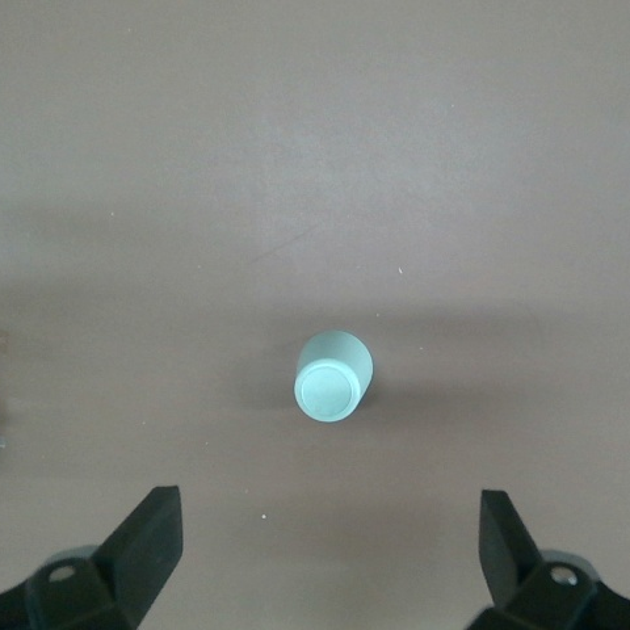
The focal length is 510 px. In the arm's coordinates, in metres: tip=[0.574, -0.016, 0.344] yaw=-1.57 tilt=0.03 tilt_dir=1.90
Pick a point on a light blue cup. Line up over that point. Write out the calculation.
Light blue cup: pixel (335, 361)
Where the gripper would land: (365, 333)
Error right in the picture ≈ -0.023 m
Error up in the picture ≈ -0.012 m
Picture right, in the arm's axes = (cos(yaw), sin(yaw)) = (cos(-1.57), sin(-1.57)) = (0.001, -1.000)
Picture up, in the arm's axes = (-sin(yaw), cos(yaw)) = (1.000, 0.001)
Move = error right · picture right + error up · picture up = -0.023 · (0.001, -1.000) + (-0.012) · (1.000, 0.001) = (-0.012, 0.023) m
Target = tip + move = (0.574, -0.016) + (-0.012, 0.023) = (0.562, 0.007) m
Distance to move = √((-0.012)² + 0.023²) = 0.026 m
Lined up to begin with (within 0.02 m)? 0.026 ≥ 0.02, so no
